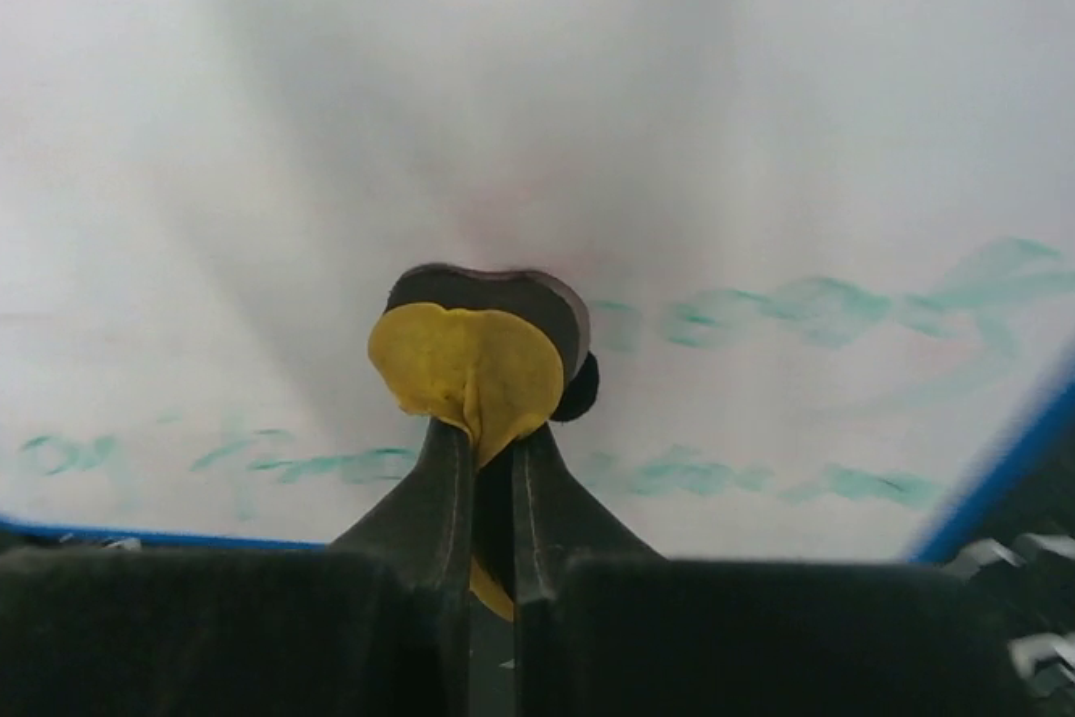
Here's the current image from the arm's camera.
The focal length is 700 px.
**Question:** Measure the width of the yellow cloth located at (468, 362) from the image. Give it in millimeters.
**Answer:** 31 mm

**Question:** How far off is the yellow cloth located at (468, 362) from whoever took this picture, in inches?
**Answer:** 4.5 in

